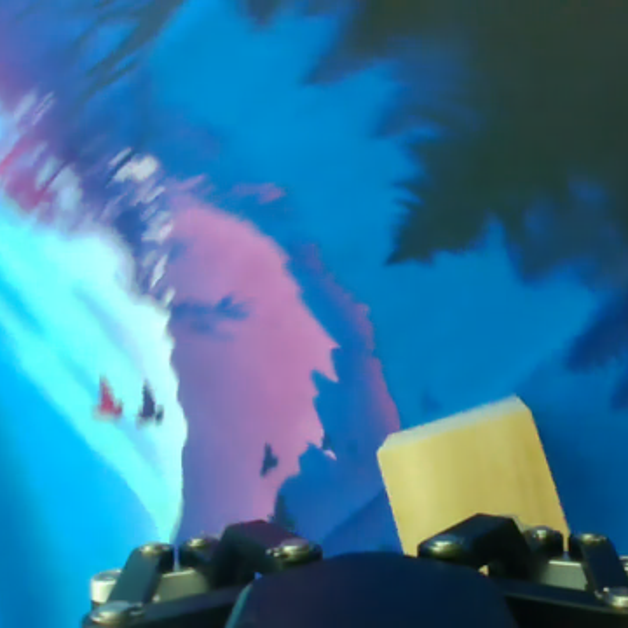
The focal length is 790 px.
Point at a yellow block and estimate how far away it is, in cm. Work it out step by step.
Position in the image: (466, 468)
Endpoints: (392, 506), (547, 462)
Span in pixels = √((547 − 392)² + (506 − 462)²) = 161 px
True span ≈ 5.8 cm
Distance from the camera = focal length × true span / span in pixels = 790 × 5.8 / 161 = 28.5 cm
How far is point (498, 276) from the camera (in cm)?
34.2
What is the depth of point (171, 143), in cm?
35.9
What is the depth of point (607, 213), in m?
0.338
